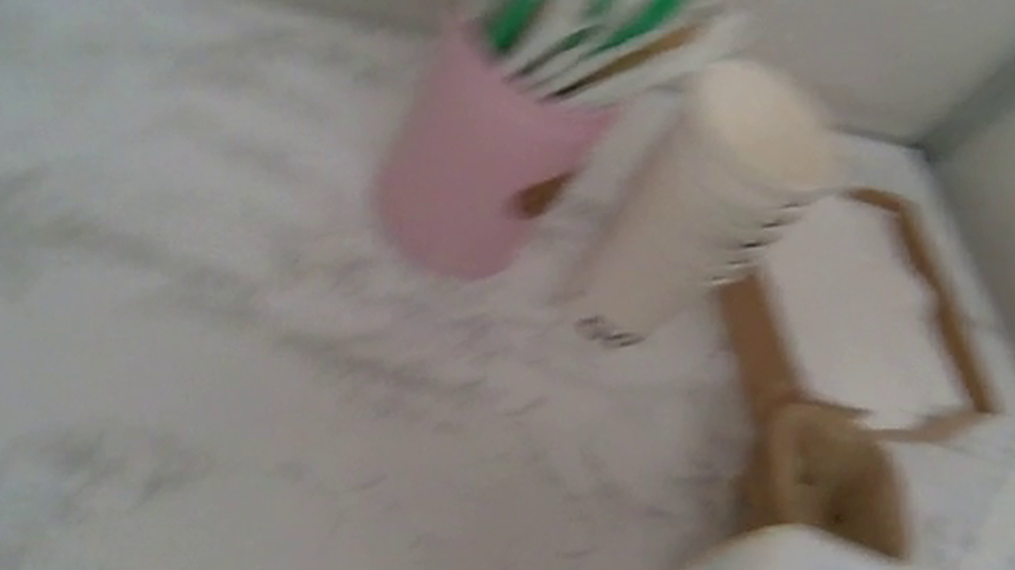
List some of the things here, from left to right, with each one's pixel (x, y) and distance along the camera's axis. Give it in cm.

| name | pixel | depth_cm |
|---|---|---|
| pink cup | [471, 142] | 44.0 |
| white cylindrical container | [748, 148] | 42.5 |

